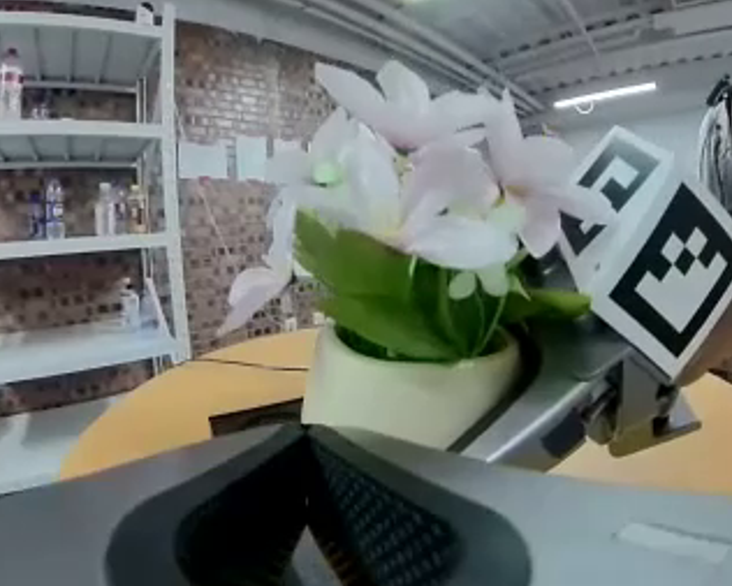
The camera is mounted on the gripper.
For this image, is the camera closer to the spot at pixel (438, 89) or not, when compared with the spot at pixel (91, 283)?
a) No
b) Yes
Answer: a
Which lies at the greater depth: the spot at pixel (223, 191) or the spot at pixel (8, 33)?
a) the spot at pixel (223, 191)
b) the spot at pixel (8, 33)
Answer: a
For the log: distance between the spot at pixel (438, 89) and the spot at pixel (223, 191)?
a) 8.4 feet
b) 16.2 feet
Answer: a
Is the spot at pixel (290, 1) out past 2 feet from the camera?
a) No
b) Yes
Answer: b
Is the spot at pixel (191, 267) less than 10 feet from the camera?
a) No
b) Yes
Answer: b
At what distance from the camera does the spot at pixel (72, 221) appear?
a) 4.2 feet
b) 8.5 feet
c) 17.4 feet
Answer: a
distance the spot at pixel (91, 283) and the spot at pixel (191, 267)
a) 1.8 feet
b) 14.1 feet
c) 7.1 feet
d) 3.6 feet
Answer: a
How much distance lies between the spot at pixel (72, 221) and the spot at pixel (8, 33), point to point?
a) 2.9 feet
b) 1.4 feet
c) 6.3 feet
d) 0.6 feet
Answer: a
